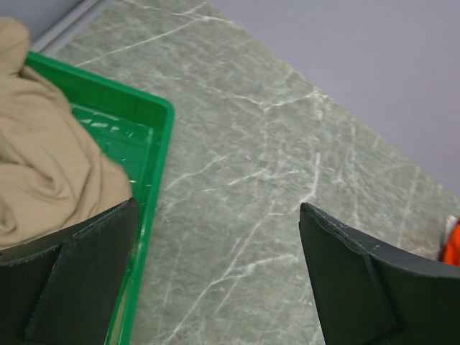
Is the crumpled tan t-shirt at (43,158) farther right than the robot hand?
no
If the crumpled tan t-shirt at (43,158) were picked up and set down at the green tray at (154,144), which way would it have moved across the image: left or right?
right
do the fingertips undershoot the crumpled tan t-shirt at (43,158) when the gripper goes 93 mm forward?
yes
